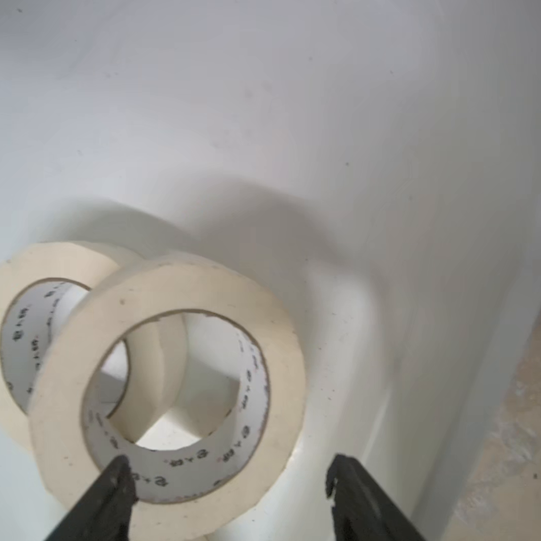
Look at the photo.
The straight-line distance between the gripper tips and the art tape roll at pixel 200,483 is seven centimetres.
